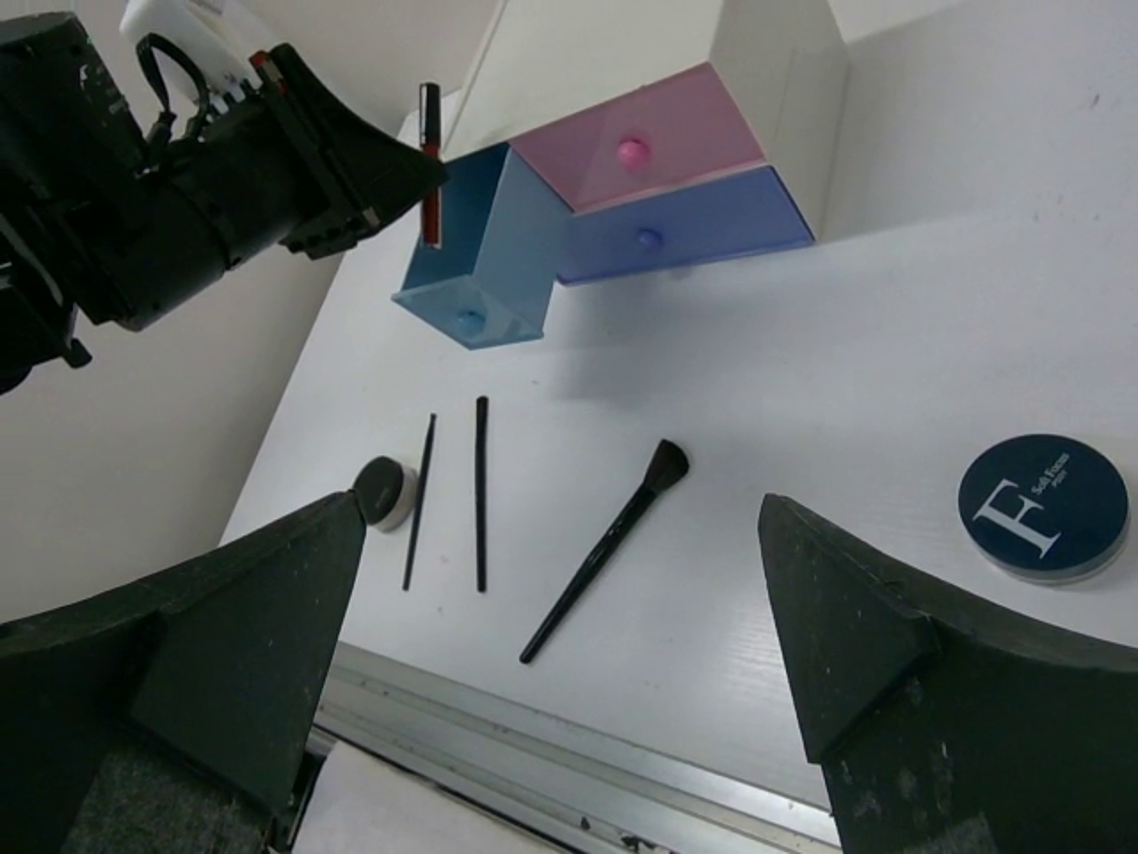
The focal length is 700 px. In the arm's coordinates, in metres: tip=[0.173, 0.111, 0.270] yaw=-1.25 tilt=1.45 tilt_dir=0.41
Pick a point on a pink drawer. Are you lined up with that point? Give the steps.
Pink drawer: at (678, 132)
Going straight down, the gripper lands at: (908, 695)
Offset right in the image ≈ -0.027 m
Offset up in the image ≈ 0.294 m
Image right, in the arm's axes = (cos(yaw), sin(yaw)) = (cos(-1.25), sin(-1.25)) = (0.315, -0.949)
Image up, in the arm's axes = (-sin(yaw), cos(yaw)) = (0.949, 0.315)
Move = offset right * image right + offset up * image up = -0.027 * (0.315, -0.949) + 0.294 * (0.949, 0.315) = (0.271, 0.118) m
New position = tip + move = (0.173, 0.111) + (0.271, 0.118) = (0.444, 0.229) m
Length of the move = sqrt(0.271^2 + 0.118^2) = 0.296 m
Lined up (within 0.02 m)? 0.296 >= 0.02, so no
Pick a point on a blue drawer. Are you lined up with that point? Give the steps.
Blue drawer: at (480, 289)
Going straight down, the gripper lands at: (908, 695)
Offset right in the image ≈ -0.157 m
Offset up in the image ≈ 0.228 m
Image right, in the arm's axes = (cos(yaw), sin(yaw)) = (cos(-1.25), sin(-1.25)) = (0.315, -0.949)
Image up, in the arm's axes = (-sin(yaw), cos(yaw)) = (0.949, 0.315)
Move = offset right * image right + offset up * image up = -0.157 * (0.315, -0.949) + 0.228 * (0.949, 0.315) = (0.167, 0.221) m
New position = tip + move = (0.173, 0.111) + (0.167, 0.221) = (0.340, 0.332) m
Length of the move = sqrt(0.167^2 + 0.221^2) = 0.277 m
Lined up (within 0.02 m)? 0.277 >= 0.02, so no
